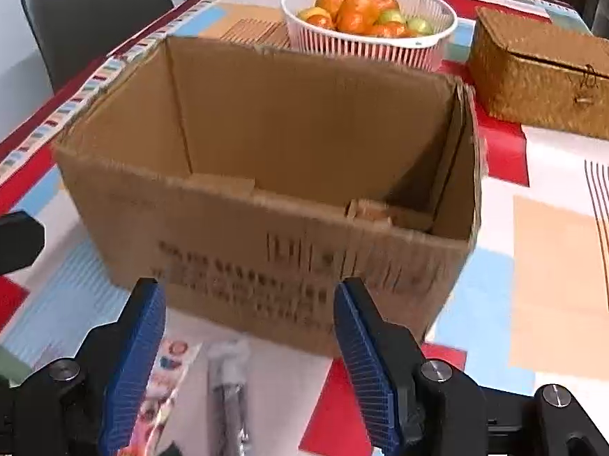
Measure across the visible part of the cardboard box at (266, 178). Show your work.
Real size ≈ 20.0 cm
Edges: (247, 331), (283, 50)
Size in the image = √((283 − 247)² + (331 − 50)²) = 283 px
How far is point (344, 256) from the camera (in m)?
0.19
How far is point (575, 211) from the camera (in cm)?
35.5
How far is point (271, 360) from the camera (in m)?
0.28
